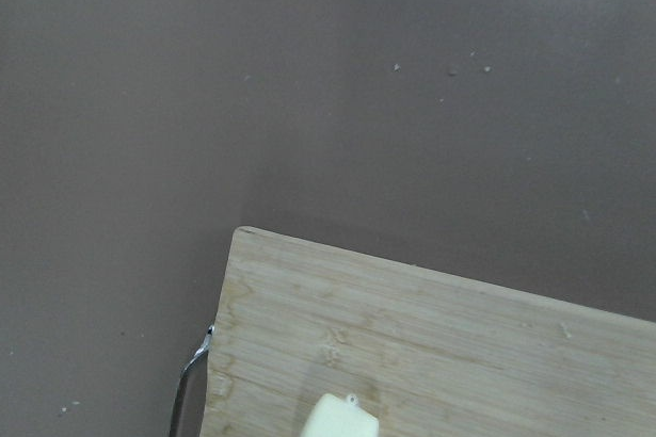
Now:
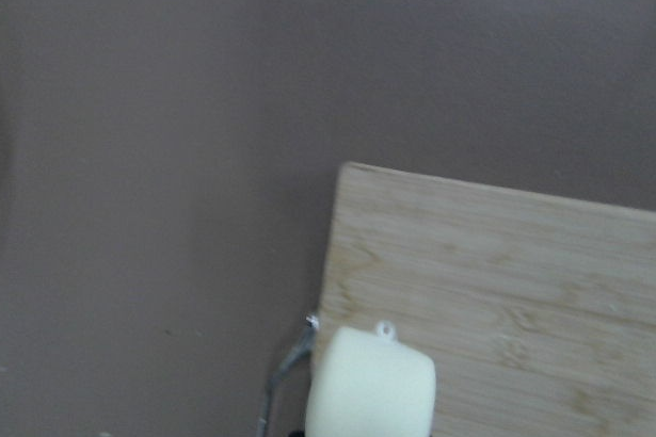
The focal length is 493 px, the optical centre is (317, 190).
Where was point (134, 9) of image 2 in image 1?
[115, 110]
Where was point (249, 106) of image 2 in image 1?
[185, 181]
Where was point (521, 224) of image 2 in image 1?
[340, 273]
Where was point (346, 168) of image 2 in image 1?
[237, 231]
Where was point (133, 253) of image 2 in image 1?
[104, 277]
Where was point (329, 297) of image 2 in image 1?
[220, 315]
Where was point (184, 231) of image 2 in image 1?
[137, 264]
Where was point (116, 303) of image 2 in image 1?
[90, 311]
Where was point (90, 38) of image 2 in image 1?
[85, 128]
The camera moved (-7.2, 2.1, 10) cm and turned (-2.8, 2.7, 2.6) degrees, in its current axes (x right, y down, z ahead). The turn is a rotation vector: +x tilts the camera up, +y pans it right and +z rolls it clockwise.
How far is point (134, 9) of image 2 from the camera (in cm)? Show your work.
Match in image 1: (115, 110)
Lens distortion: small
With the camera's turn undone = (115, 110) rotated by (2.8, -2.7, -2.6) degrees = (81, 93)
Disparity in y = 93 − 9 = 84 px
Pixels from centre = 93 − 190 = -97 px
Depth = (focal length × move down − pixels from centre × move ahead) ÷ disparity = (493 × 2.1 − (-97) × 10) ÷ 84 = (1035.3 − (-970)) ÷ 84 = 2005.3 ÷ 84 = 23.9 cm
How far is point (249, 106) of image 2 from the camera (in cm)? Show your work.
Match in image 1: (185, 181)
Lens distortion: small
With the camera's turn undone = (185, 181) rotated by (2.8, -2.7, -2.6) degrees = (159, 163)
Disparity in x = 159 − 249 = -90 px
Pixels from centre = 159 − 317 = -158 px
Depth = (focal length × move right − pixels from centre × move ahead) ÷ disparity = (493 × (-7.2) − (-158) × 10) ÷ (-90) = (-3549.6 − (-1580)) ÷ (-90) = -1969.6 ÷ (-90) = 21.9 cm
